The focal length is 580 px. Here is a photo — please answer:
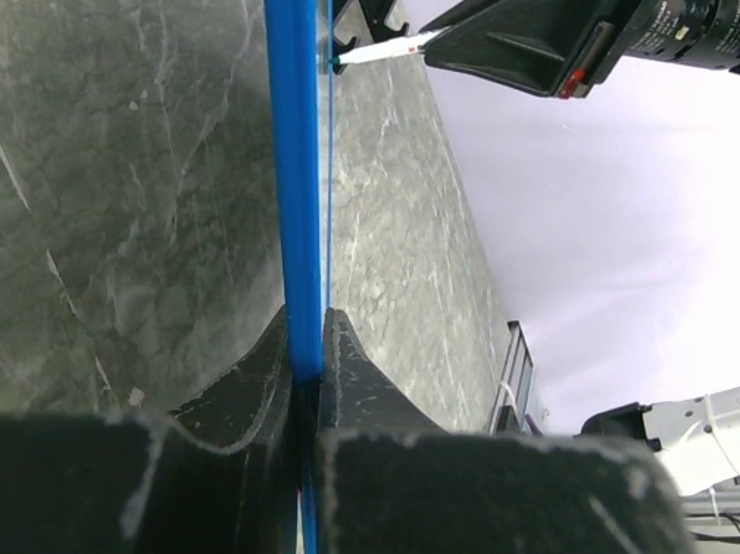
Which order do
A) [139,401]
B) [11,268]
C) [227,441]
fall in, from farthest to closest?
[139,401] → [11,268] → [227,441]

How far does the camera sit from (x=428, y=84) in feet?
2.300

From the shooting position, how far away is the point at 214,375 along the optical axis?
0.815 ft

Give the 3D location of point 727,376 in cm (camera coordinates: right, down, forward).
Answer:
(46.4, 12.9, 77.2)

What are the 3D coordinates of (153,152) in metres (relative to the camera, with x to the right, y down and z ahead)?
(-0.094, -0.054, 0.243)

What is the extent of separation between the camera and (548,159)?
735 millimetres

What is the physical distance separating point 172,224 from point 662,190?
64.8 centimetres

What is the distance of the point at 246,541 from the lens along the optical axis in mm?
61

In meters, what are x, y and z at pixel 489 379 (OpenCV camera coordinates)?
(0.128, 0.111, 0.635)

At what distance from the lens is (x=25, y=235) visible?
181mm

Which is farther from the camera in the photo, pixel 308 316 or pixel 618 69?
pixel 618 69

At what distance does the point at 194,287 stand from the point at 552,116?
59.0cm

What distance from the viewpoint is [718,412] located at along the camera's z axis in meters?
0.474

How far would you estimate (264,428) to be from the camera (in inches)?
2.95

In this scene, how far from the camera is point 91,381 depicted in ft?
0.633

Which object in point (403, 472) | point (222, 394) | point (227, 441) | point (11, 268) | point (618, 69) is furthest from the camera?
point (618, 69)

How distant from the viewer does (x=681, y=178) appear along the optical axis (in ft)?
2.299

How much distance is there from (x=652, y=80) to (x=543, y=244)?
0.235m

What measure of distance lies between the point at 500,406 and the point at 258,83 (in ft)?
1.523

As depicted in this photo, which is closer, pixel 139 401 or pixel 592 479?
pixel 592 479

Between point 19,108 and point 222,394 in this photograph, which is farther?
point 19,108

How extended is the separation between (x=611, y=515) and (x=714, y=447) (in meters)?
0.519

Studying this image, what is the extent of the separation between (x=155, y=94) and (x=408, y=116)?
1.239 feet
